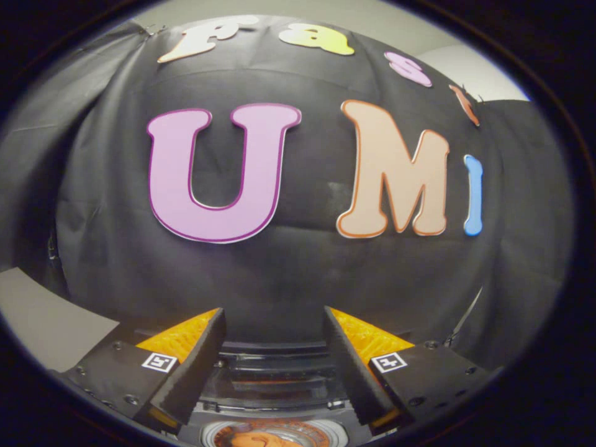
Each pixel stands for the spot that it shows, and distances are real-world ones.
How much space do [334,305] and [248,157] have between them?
399 millimetres

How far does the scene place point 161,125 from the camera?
0.32m

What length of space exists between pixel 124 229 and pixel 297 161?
16.44 inches

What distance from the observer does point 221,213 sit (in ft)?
1.18

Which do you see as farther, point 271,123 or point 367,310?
point 367,310

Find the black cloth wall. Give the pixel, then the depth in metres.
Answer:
(277, 273), 0.393 metres

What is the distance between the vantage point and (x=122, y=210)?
0.33 m

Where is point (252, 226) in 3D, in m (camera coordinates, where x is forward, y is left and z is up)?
(0.367, 0.082, -0.007)

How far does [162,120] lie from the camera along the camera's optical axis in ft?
1.04

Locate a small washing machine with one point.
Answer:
(271, 372)

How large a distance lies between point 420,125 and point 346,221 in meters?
0.39

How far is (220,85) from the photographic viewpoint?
0.33 meters

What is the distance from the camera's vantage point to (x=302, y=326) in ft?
1.39

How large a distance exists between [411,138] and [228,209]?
46.2 centimetres

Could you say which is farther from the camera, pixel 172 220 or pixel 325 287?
pixel 325 287

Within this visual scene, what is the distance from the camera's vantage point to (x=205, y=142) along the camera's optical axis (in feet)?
1.11

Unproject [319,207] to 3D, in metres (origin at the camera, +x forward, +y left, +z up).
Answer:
(0.377, -0.040, 0.035)

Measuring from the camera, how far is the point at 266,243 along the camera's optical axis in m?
0.38

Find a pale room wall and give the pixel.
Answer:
[475,68]

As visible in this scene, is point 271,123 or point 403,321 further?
point 403,321
